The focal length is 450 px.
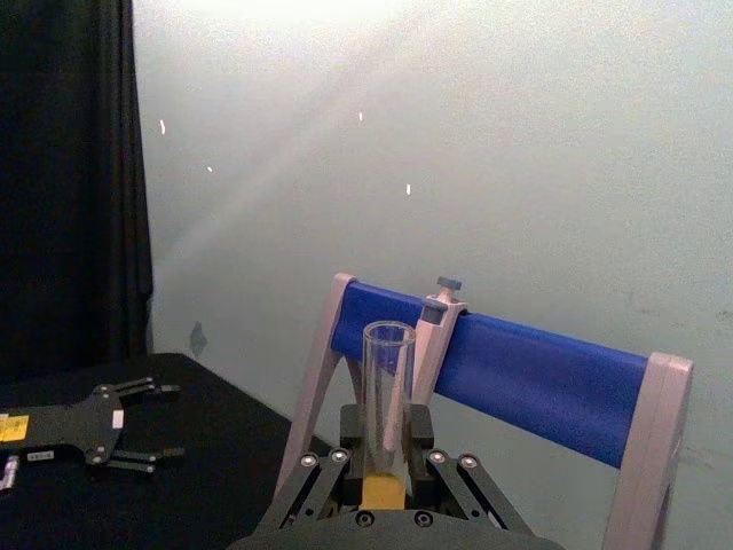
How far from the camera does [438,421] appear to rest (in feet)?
1.67

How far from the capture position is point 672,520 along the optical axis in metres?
0.36

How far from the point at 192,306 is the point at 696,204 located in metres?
0.80

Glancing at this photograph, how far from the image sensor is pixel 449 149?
46.5 cm

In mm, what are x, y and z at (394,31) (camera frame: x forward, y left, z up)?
(498, -34, 271)

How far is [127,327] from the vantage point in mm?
974

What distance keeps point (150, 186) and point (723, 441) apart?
99.2 cm

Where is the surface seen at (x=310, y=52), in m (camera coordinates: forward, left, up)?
(0.591, 0.070, 0.294)

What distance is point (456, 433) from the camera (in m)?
0.49

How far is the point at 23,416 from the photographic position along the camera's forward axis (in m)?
0.38

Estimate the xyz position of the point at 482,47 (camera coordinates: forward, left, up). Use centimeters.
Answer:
(43.0, -11.4, 21.9)

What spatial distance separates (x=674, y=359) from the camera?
0.26 metres

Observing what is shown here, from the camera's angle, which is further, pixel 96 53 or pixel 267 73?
pixel 96 53

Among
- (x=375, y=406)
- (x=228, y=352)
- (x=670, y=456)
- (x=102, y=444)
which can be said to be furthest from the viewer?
(x=228, y=352)

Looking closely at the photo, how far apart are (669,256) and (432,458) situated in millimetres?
307

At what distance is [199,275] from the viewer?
84.4 centimetres

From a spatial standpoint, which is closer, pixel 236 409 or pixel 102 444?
pixel 102 444

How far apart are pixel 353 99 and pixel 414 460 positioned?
49.2cm

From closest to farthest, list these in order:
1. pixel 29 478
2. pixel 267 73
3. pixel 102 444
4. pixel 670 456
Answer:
pixel 670 456
pixel 102 444
pixel 29 478
pixel 267 73

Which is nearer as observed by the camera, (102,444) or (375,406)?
(375,406)

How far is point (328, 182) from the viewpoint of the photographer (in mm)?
591

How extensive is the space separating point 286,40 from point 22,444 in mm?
556

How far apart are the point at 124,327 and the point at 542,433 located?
36.47 inches
